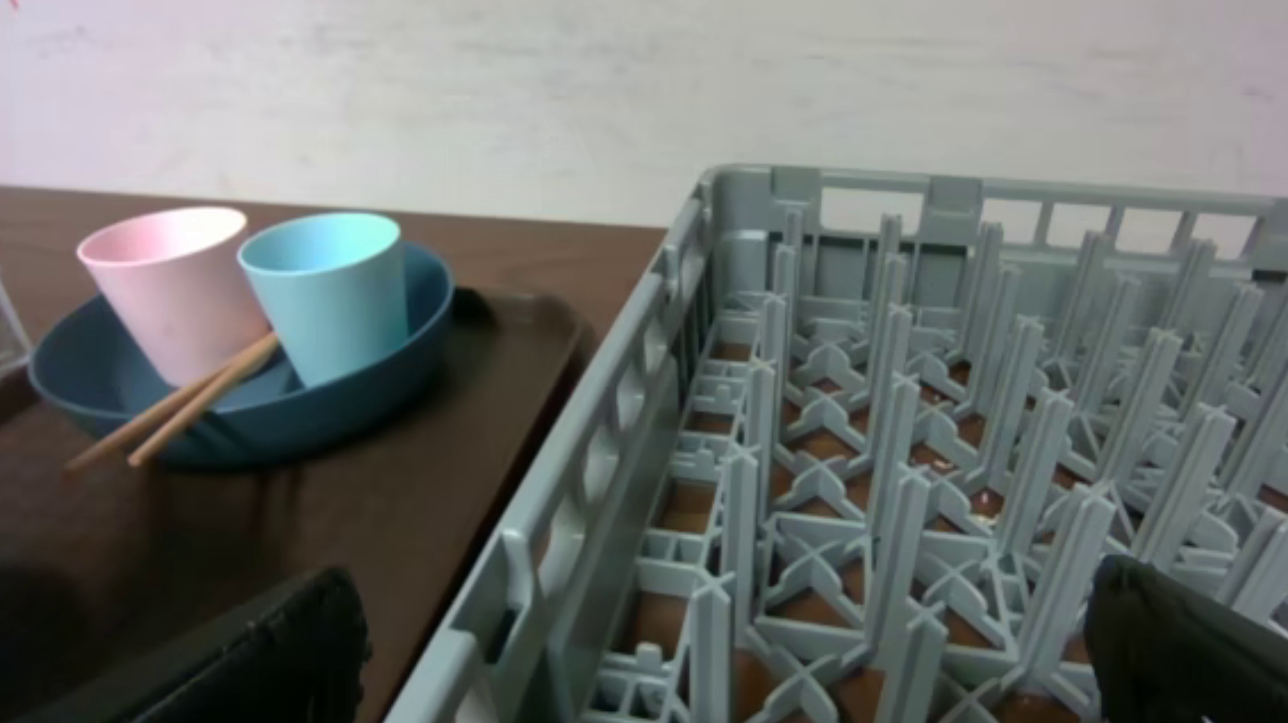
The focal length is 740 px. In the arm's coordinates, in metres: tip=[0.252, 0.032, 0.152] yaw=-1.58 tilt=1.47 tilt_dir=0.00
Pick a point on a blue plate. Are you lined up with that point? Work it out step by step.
Blue plate: at (276, 419)
Going straight down, the gripper lands: below the image
Error right in the image ≈ -0.201 m
Error up in the image ≈ 0.207 m
Image right, in the arm's axes = (cos(yaw), sin(yaw)) = (cos(-1.58), sin(-1.58)) = (-0.009, -1.000)
Image up, in the arm's axes = (-sin(yaw), cos(yaw)) = (1.000, -0.009)
Move = error right · image right + error up · image up = -0.201 · (-0.009, -1.000) + 0.207 · (1.000, -0.009) = (0.209, 0.199) m
New position = tip + move = (0.252, 0.032) + (0.209, 0.199) = (0.461, 0.231) m
Distance to move = √(0.209² + 0.199²) = 0.289 m
Lined up (within 0.02 m)? 0.289 ≥ 0.02, so no
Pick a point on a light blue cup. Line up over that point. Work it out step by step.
Light blue cup: at (337, 328)
Going straight down, the gripper lands: below the image
Error right in the image ≈ -0.190 m
Error up in the image ≈ 0.259 m
Image right, in the arm's axes = (cos(yaw), sin(yaw)) = (cos(-1.58), sin(-1.58)) = (-0.009, -1.000)
Image up, in the arm's axes = (-sin(yaw), cos(yaw)) = (1.000, -0.009)
Move = error right · image right + error up · image up = -0.190 · (-0.009, -1.000) + 0.259 · (1.000, -0.009) = (0.261, 0.188) m
New position = tip + move = (0.252, 0.032) + (0.261, 0.188) = (0.513, 0.220) m
Distance to move = √(0.261² + 0.188²) = 0.322 m
Lined up to begin with (within 0.02 m)? 0.322 ≥ 0.02, so no
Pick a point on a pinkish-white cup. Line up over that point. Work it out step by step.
Pinkish-white cup: at (160, 260)
Going straight down, the gripper lands: below the image
Error right in the image ≈ -0.270 m
Error up in the image ≈ 0.264 m
Image right, in the arm's axes = (cos(yaw), sin(yaw)) = (cos(-1.58), sin(-1.58)) = (-0.009, -1.000)
Image up, in the arm's axes = (-sin(yaw), cos(yaw)) = (1.000, -0.009)
Move = error right · image right + error up · image up = -0.270 · (-0.009, -1.000) + 0.264 · (1.000, -0.009) = (0.266, 0.268) m
New position = tip + move = (0.252, 0.032) + (0.266, 0.268) = (0.518, 0.300) m
Distance to move = √(0.266² + 0.268²) = 0.378 m
Lined up to begin with (within 0.02 m)? 0.378 ≥ 0.02, so no
